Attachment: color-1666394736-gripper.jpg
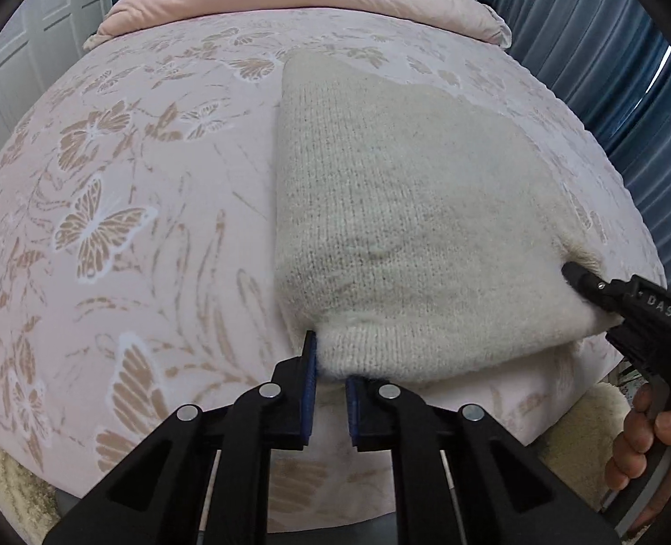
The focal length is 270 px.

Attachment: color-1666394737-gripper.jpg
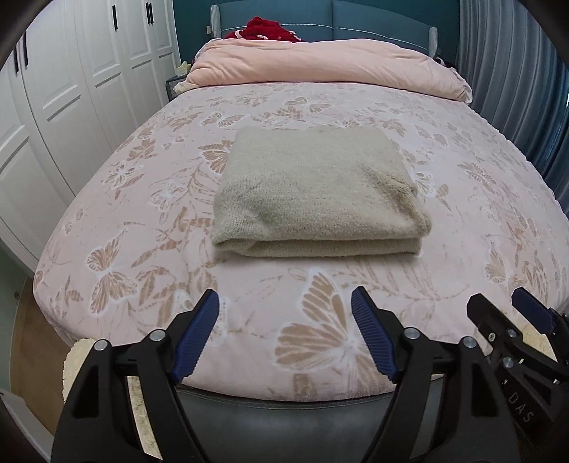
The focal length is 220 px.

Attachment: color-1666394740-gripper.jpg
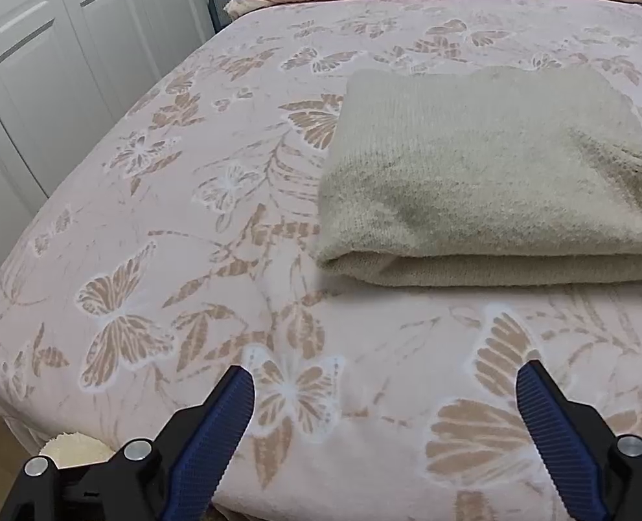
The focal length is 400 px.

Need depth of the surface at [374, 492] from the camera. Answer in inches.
about 7.4 in

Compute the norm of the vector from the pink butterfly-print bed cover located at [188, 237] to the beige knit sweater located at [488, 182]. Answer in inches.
about 9.7 in

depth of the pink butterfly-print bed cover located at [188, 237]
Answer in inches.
about 13.3 in

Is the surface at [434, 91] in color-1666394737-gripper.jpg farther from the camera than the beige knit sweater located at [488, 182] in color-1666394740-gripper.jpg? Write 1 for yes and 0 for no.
1

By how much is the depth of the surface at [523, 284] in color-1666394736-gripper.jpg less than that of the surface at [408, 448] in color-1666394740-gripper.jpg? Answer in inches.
2.6 in

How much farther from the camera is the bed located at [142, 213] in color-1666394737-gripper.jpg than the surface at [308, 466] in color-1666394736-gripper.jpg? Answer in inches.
7.1 in

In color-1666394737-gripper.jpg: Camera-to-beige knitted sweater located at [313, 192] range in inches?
about 9.1 in

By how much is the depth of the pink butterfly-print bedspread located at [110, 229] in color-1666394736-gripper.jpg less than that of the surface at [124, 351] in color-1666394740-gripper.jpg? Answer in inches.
4.5 in

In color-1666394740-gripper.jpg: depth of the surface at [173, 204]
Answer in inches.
about 14.9 in

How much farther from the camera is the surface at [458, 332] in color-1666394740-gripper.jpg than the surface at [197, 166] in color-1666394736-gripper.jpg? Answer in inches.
1.3 in

